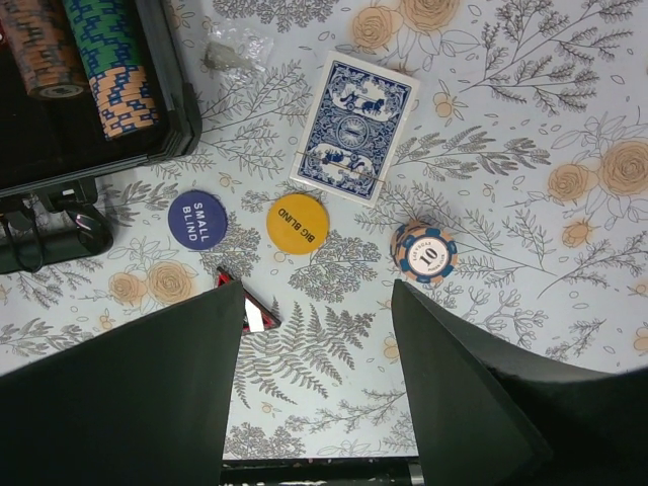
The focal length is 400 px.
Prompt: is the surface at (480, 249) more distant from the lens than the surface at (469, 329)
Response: yes

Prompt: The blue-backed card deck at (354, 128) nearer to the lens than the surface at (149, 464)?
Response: no

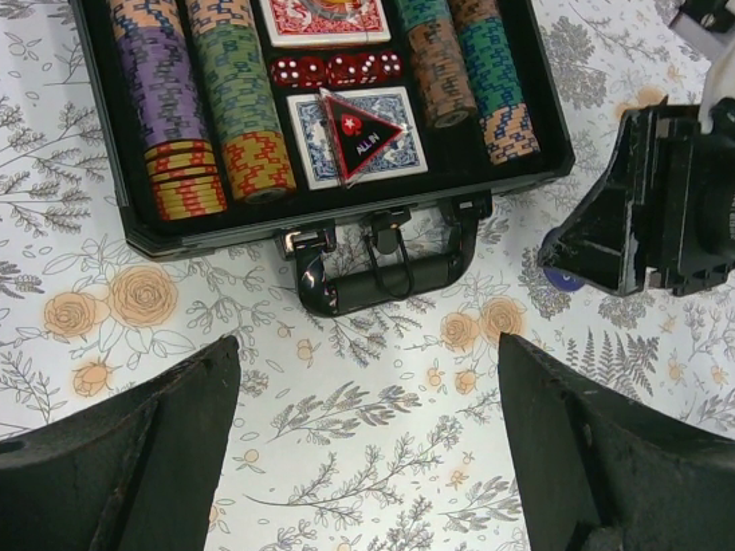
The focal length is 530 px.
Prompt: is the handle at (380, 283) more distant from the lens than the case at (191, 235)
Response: yes

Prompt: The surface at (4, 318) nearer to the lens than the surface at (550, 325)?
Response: yes

